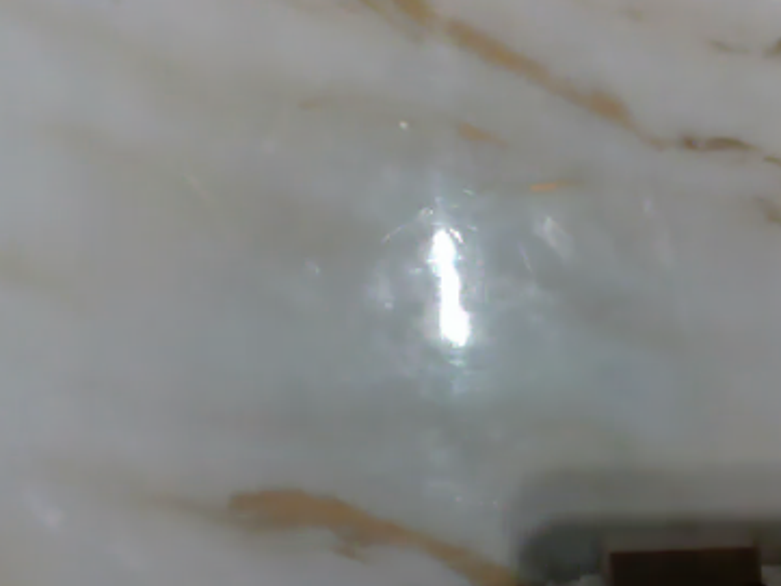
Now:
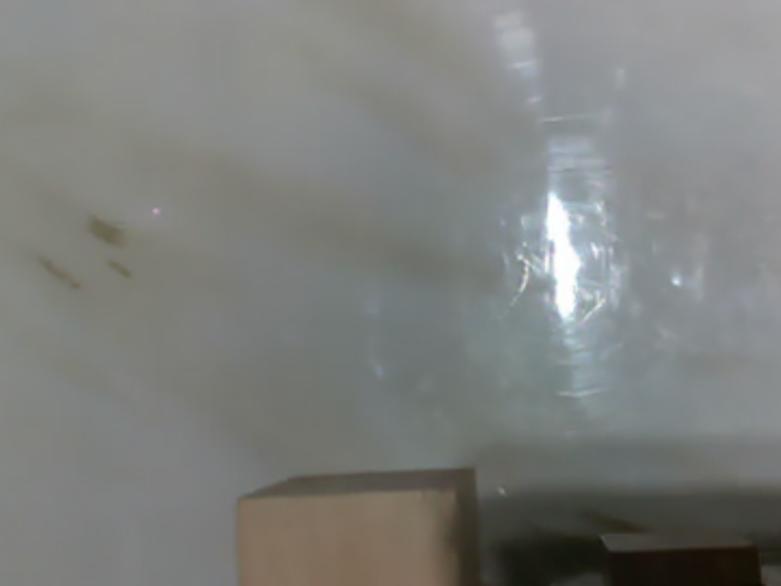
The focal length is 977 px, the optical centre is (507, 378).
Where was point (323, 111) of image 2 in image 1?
out of view
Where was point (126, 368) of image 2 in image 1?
out of view
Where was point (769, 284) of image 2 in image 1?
out of view
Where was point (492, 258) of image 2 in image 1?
out of view
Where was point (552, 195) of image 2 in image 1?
out of view
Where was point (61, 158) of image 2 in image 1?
out of view
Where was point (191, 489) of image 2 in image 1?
out of view
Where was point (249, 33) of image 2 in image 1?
out of view
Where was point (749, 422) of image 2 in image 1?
out of view
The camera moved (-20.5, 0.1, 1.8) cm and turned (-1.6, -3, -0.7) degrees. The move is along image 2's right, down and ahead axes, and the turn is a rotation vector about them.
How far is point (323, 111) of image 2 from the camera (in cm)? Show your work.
Match in image 1: out of view, so can't triangulate
Estimated depth ≈ 26.3 cm
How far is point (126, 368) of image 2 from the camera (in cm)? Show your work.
Match in image 1: out of view, so can't triangulate
Estimated depth ≈ 26.4 cm
